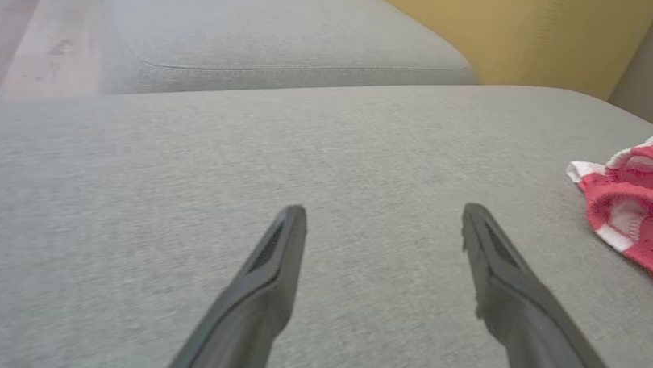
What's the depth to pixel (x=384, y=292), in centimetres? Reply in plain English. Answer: In this image, the depth of pixel (x=384, y=292) is roughly 17.5 centimetres.
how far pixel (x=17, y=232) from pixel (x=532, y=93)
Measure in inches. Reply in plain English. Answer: Measured in 3D, the distance from pixel (x=17, y=232) to pixel (x=532, y=93) is 19.9 inches.
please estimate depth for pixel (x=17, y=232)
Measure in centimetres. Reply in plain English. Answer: The z-distance from the camera to pixel (x=17, y=232) is 18.2 centimetres.
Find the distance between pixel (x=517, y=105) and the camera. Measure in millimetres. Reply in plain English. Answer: Pixel (x=517, y=105) appears at a camera distance of 409 millimetres.
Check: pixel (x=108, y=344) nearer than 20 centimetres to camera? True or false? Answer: True
